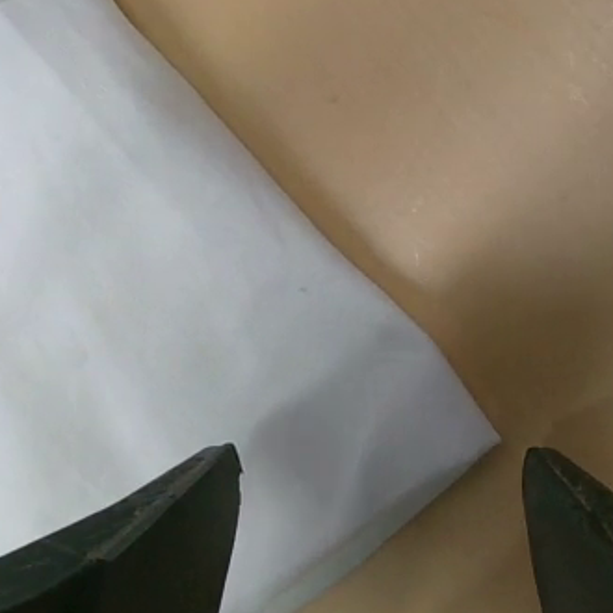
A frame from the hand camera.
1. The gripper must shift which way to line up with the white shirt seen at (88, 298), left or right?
Left, as far as I can tell.
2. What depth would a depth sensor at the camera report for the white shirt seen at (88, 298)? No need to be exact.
16 centimeters from the camera.
